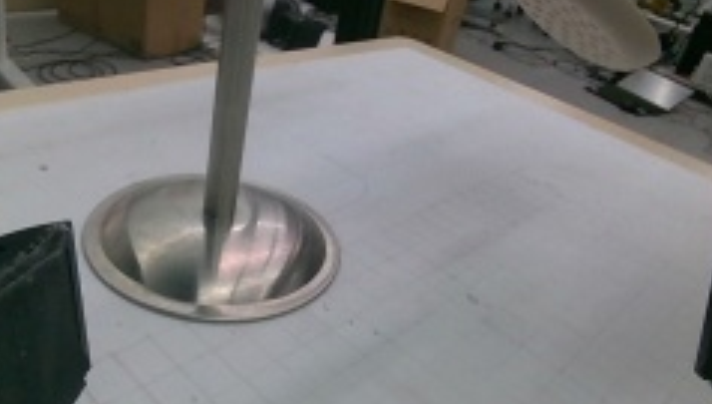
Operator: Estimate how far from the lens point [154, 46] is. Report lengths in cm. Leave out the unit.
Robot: 240.2
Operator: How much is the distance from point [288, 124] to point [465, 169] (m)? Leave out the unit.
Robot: 0.153
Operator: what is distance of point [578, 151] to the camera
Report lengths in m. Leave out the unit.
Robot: 0.637
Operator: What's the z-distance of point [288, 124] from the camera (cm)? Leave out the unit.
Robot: 55.5
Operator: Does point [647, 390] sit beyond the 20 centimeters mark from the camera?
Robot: yep
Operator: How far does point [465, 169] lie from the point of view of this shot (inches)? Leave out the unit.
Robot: 21.5
